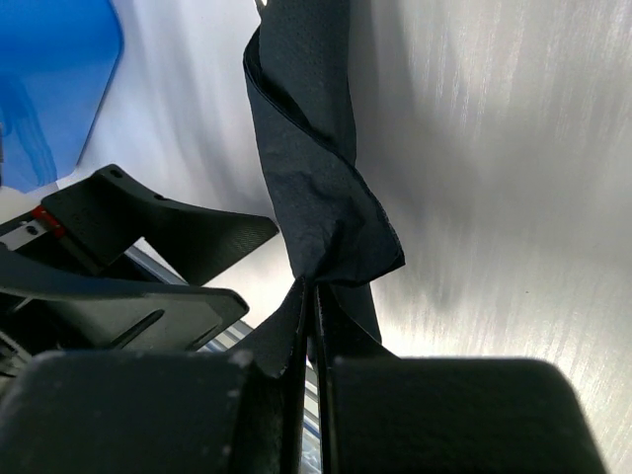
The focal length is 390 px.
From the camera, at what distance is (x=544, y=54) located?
4.58 inches

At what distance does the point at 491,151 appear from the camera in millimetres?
139

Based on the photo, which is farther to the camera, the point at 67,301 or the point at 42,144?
the point at 42,144

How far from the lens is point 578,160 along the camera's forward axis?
12.2cm

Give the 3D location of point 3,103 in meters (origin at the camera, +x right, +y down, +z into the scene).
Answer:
(-0.218, -0.093, 0.266)

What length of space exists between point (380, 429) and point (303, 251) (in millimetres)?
112

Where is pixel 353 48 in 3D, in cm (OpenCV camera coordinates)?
(1.5, -7.8, 16.1)

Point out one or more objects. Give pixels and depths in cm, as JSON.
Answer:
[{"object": "napkin", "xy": [308, 167], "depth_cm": 13.3}]

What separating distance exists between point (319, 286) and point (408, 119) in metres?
0.078

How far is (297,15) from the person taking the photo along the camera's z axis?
0.425ft

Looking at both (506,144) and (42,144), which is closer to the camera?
(506,144)

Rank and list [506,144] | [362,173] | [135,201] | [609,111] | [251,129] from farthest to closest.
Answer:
[135,201]
[251,129]
[362,173]
[506,144]
[609,111]

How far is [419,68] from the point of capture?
5.69 inches

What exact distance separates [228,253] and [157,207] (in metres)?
0.054

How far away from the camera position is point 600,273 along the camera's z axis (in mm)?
131

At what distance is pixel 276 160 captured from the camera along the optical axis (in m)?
0.143

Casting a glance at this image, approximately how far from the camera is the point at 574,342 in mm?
147

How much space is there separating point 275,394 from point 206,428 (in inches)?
0.69
